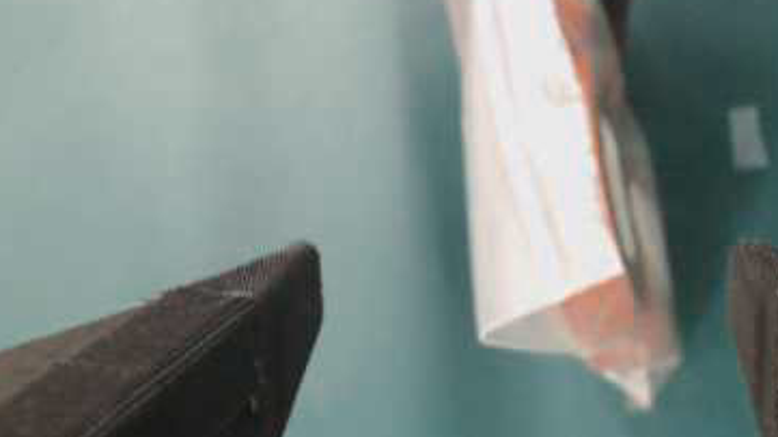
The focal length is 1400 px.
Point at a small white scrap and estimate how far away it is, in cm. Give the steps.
Location: (746, 141)
Edge pixels: (744, 106), (751, 173)
Size in the image = √((751 - 744)² + (173 - 106)²) = 67 px
Actual size ≈ 1.9 cm
Depth = focal length · actual size / size in the image = 1400 · 1.9 / 67 = 39.7 cm
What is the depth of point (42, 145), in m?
0.43
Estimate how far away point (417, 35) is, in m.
0.42
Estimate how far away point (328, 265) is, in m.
0.40
